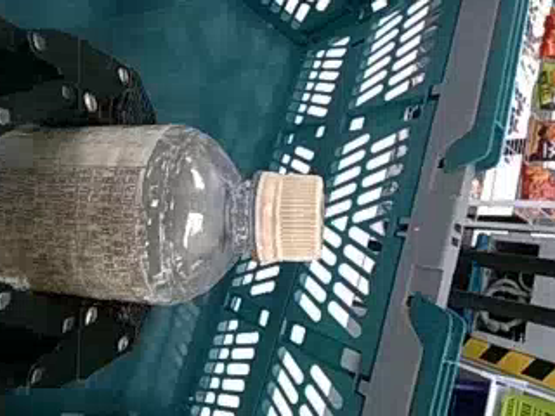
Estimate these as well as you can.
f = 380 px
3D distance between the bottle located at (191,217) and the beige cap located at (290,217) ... 0.04 m
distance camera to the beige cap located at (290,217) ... 0.14 m
